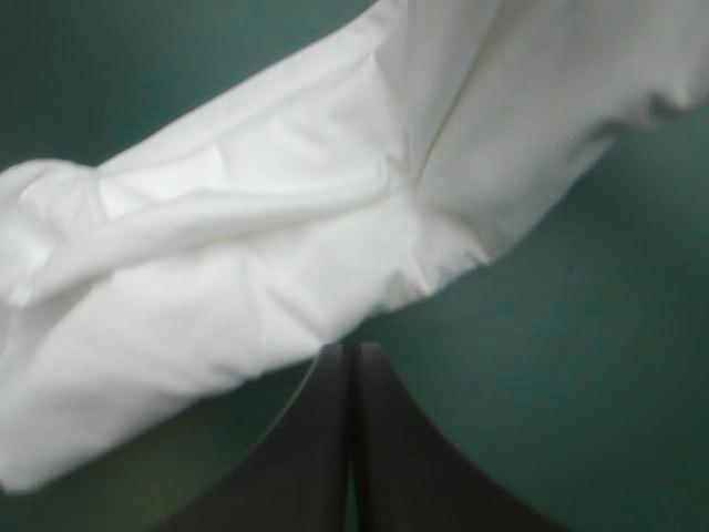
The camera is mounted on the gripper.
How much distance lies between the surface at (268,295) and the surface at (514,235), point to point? 12.6 cm
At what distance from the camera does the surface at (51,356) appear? 26.0 cm
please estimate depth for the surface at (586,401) 27.2 cm
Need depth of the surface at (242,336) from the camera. 26.7 cm
